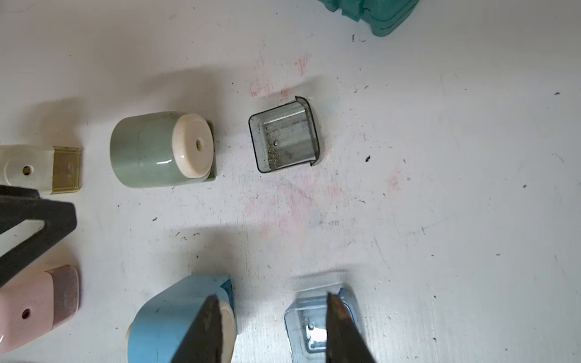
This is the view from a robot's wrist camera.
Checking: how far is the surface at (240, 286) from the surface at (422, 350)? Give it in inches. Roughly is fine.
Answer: 6 inches
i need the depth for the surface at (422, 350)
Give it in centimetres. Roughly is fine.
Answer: 26 centimetres
